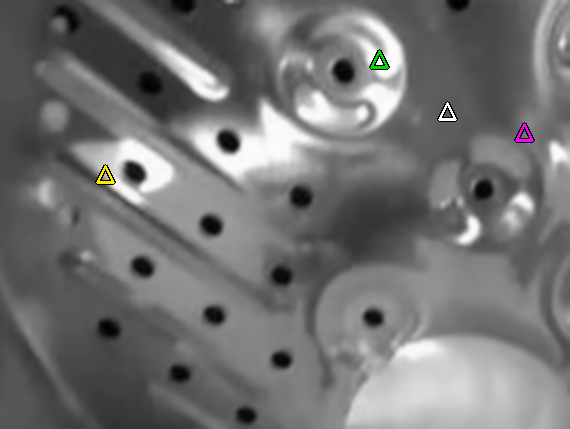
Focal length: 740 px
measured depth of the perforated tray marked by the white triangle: 20 centimeters.
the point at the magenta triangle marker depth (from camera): 20 centimeters.
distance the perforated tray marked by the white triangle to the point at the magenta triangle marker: 2 centimeters.
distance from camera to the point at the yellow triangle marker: 22 centimeters.
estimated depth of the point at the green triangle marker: 20 centimeters.
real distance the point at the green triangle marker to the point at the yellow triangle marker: 8 centimeters.
